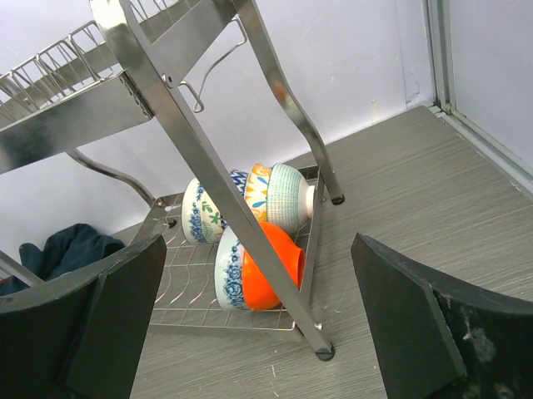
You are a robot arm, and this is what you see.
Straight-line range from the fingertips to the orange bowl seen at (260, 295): 9.3 in.
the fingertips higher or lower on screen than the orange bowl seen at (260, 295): Higher.
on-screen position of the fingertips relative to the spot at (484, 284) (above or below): Above.
